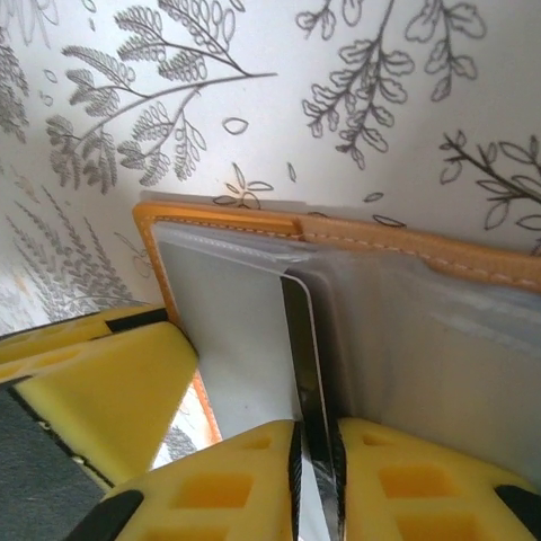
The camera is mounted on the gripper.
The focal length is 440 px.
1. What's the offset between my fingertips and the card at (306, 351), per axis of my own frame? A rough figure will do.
Left 0 cm, up 2 cm, forward 0 cm.
